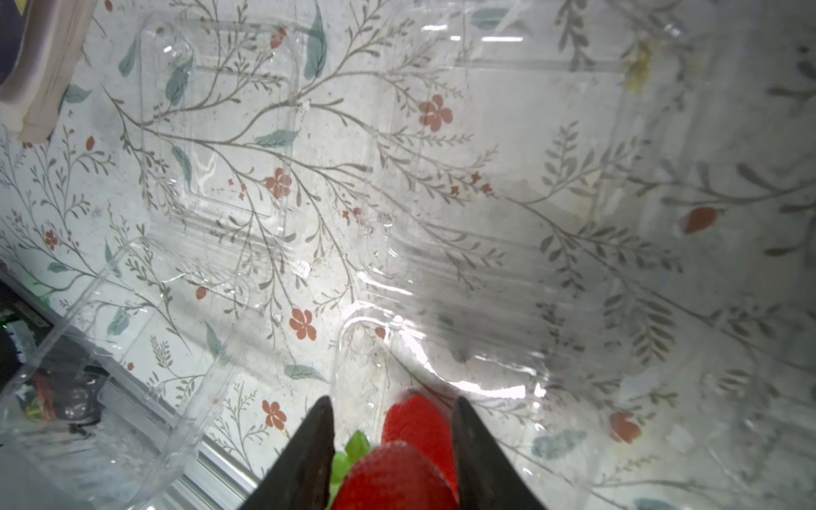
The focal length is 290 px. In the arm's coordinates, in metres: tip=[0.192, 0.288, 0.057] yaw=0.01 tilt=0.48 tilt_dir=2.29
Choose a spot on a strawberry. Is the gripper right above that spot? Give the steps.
Strawberry: at (392, 480)
Spot straight below the gripper: (397, 413)
Offset right in the image ≈ 0.007 m
Offset up in the image ≈ -0.001 m
Image right, in the arm's axes = (cos(yaw), sin(yaw)) = (cos(0.01), sin(0.01)) = (1.000, 0.010)
Image up, in the arm's axes = (-sin(yaw), cos(yaw)) = (-0.010, 1.000)
Move = offset right × image right + offset up × image up = 0.007 × (1.000, 0.010) + (-0.001) × (-0.010, 1.000) = (0.007, -0.001) m
Target = tip + move = (0.192, 0.288) + (0.007, -0.001) = (0.199, 0.287) m
Distance to move = √(0.007² + (-0.001)²) = 0.007 m
Lined up (within 0.02 m)? 0.007 < 0.02, so yes
